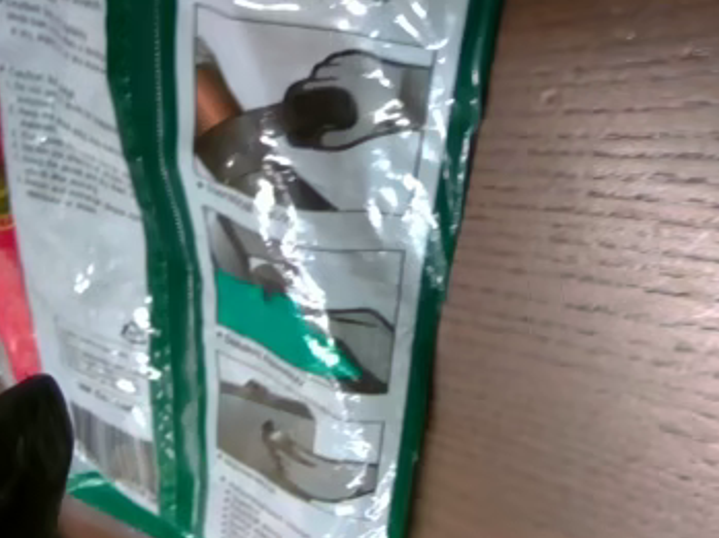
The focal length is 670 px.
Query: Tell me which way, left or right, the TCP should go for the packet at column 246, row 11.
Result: left
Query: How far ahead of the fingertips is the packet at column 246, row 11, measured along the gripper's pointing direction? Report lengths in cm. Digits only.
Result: 5.2
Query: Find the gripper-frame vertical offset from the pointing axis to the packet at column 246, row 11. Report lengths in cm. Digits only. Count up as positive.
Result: 4.7
